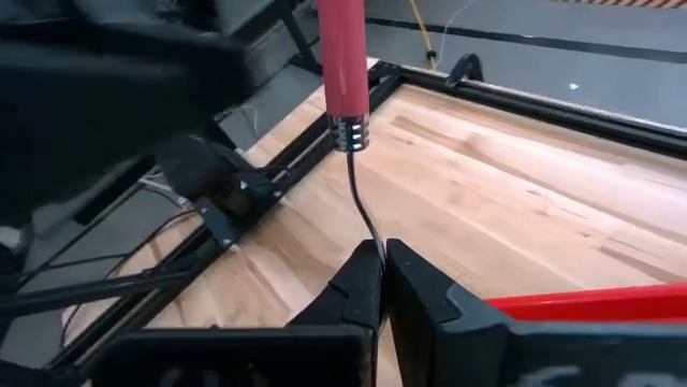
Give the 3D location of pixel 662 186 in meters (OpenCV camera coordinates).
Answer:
(0.325, -0.007, 0.359)

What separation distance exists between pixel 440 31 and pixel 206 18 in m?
2.553

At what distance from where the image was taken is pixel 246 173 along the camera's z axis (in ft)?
1.941

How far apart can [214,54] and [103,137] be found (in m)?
0.030

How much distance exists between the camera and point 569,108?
452 millimetres

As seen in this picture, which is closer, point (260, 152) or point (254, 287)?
point (254, 287)

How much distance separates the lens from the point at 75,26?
0.331 feet

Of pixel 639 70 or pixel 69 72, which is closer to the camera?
pixel 69 72

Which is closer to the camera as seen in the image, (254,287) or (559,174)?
(559,174)

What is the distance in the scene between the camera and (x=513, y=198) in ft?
1.375

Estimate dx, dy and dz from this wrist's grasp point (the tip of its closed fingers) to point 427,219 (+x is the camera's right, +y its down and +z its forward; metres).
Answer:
(0.089, 0.015, 0.340)

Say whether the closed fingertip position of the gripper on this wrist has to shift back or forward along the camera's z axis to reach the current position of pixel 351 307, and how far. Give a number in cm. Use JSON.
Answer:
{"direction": "back", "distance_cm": 4.6}

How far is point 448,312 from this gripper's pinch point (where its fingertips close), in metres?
0.047

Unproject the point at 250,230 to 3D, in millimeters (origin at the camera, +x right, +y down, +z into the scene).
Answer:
(-162, 60, 566)

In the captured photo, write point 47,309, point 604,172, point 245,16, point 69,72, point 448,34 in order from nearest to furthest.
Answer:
point 69,72 → point 604,172 → point 47,309 → point 245,16 → point 448,34

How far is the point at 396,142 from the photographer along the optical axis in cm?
56.1

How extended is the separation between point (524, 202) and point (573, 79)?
163.2 cm

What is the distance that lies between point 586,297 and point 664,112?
1.555 meters

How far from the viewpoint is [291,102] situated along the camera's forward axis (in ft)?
8.181

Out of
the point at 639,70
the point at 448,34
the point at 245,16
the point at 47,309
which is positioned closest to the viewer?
the point at 47,309

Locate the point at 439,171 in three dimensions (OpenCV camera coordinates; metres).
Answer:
(0.125, -0.031, 0.489)

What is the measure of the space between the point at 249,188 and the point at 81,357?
35.4cm

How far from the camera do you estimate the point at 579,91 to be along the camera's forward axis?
160.4cm

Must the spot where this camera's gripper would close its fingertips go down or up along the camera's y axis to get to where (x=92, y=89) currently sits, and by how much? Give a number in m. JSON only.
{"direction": "up", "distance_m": 0.037}

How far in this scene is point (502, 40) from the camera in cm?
206.8

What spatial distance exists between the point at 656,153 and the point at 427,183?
0.255 metres

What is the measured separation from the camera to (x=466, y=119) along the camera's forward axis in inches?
20.90
